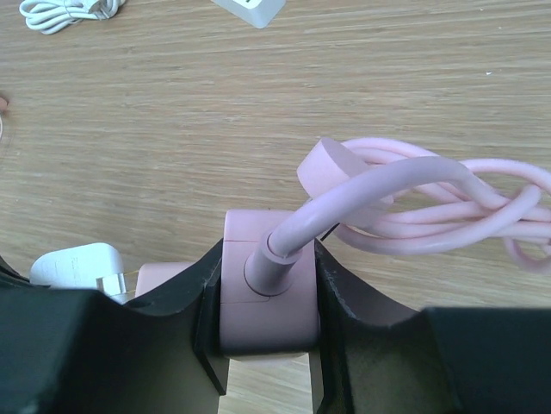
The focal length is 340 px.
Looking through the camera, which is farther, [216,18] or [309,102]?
[216,18]

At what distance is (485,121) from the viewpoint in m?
0.290

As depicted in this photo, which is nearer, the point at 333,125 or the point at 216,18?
the point at 333,125

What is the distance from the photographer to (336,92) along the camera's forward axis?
0.341 metres

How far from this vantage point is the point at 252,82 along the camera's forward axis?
37.6cm

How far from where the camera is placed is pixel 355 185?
81 mm

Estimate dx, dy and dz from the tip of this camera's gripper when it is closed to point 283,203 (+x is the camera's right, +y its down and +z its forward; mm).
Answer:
(9, -21, 181)

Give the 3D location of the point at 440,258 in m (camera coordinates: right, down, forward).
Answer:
(0.135, 0.042, 0.276)

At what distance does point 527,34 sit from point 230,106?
11.36 inches

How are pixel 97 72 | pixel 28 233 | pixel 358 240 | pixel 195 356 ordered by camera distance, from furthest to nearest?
pixel 97 72
pixel 28 233
pixel 358 240
pixel 195 356

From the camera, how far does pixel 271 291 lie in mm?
99

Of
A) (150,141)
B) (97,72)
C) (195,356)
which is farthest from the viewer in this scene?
(97,72)

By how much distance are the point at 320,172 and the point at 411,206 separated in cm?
20.2

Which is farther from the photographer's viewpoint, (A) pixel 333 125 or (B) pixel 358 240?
(A) pixel 333 125

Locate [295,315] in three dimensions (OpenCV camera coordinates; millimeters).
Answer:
(6, 32, 100)

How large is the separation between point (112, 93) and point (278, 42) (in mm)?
231

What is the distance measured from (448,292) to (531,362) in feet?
0.884

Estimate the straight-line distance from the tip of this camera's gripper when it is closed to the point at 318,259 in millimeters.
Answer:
38

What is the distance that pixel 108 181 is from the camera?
40.9 centimetres

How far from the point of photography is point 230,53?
1.296 ft

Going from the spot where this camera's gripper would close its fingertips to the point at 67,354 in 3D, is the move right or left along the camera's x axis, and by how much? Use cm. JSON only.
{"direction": "left", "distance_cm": 1.9}

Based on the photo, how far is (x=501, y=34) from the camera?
30.2 centimetres

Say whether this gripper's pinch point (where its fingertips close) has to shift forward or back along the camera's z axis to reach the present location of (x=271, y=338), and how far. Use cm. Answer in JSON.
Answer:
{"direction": "back", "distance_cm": 5.1}

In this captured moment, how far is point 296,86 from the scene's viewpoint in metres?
0.357

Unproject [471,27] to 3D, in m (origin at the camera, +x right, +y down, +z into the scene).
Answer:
(0.182, -0.168, 0.312)

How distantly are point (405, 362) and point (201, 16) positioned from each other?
47.5cm

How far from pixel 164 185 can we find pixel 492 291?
33.1 centimetres
